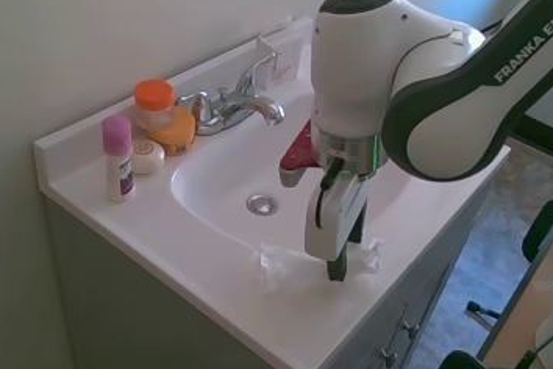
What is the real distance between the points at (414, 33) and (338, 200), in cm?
17.6
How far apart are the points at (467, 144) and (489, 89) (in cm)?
4.7
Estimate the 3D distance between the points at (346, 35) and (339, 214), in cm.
17.8
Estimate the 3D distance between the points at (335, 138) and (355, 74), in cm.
7.6
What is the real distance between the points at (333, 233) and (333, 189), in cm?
4.5
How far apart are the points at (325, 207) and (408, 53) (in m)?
0.168
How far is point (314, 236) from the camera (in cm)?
63.5
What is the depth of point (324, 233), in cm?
62.8
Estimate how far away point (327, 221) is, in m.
0.620
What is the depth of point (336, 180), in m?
0.633
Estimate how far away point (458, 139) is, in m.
0.493
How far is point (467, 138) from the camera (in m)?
0.493
